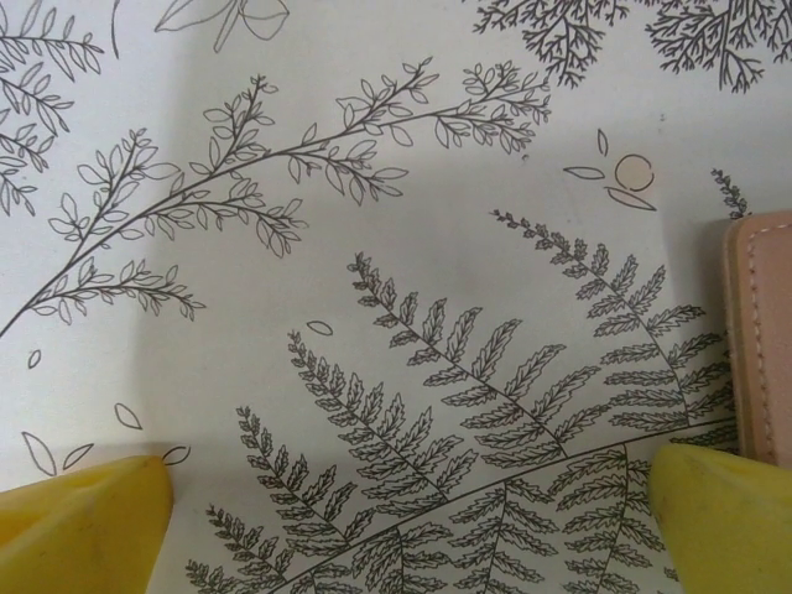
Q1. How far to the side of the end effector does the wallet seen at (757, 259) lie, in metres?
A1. right: 0.062 metres

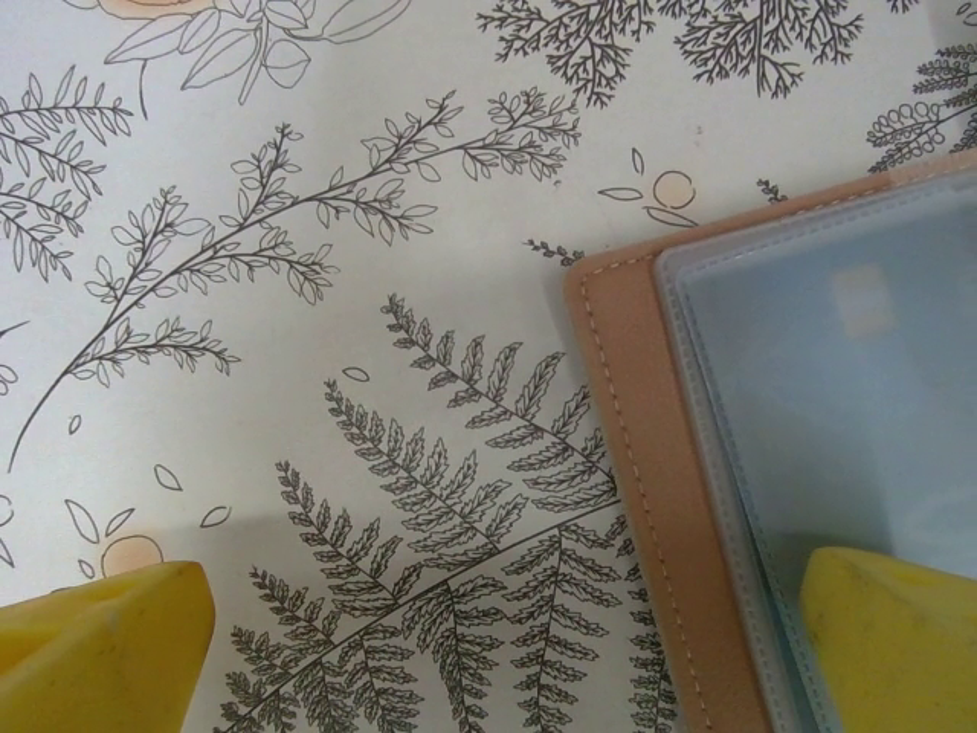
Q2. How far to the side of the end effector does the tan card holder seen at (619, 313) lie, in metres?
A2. right: 0.020 metres

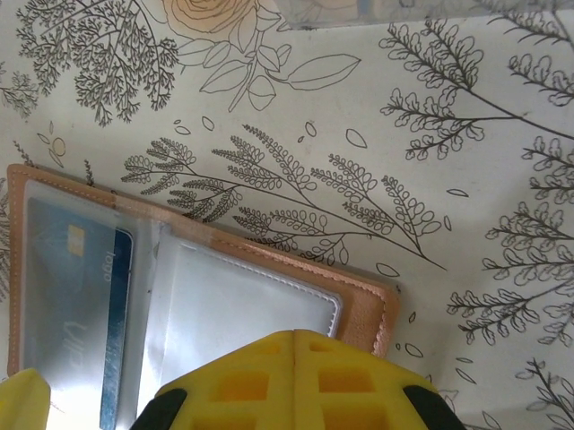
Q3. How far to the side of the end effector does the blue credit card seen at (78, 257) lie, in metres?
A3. left: 0.079 metres

